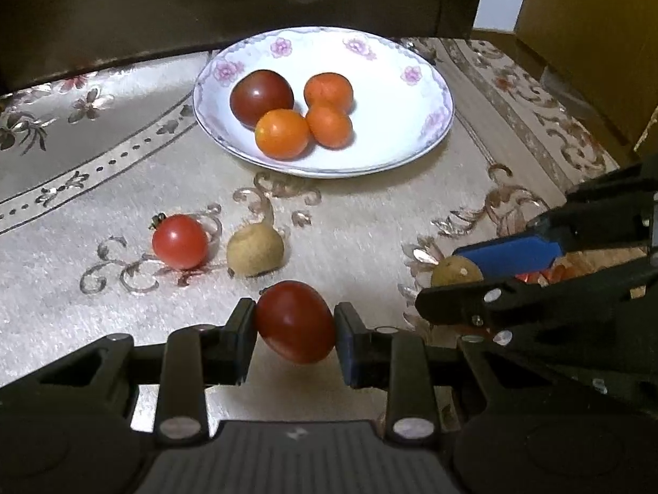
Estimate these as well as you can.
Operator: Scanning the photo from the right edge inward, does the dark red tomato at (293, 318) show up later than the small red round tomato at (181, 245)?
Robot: no
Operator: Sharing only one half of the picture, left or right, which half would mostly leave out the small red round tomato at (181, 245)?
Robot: right
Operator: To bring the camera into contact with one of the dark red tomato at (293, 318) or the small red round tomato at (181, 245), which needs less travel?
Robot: the dark red tomato
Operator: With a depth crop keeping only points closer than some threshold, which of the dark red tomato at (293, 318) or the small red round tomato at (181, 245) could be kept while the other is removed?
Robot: the dark red tomato
